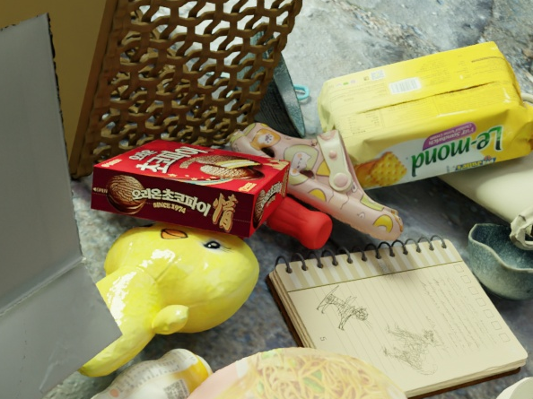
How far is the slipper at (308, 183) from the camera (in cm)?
83.3
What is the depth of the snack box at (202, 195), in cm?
72.1
